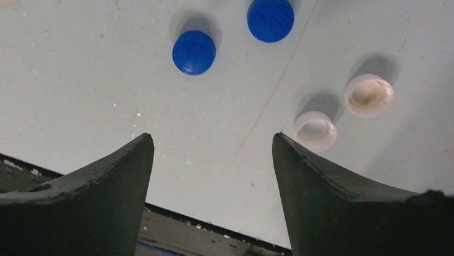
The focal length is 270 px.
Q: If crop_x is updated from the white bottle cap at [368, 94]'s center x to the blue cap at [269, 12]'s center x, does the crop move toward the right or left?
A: left
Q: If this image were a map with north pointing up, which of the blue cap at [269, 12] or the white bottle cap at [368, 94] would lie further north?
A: the blue cap
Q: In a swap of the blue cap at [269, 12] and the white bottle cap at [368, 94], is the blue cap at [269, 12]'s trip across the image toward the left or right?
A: right
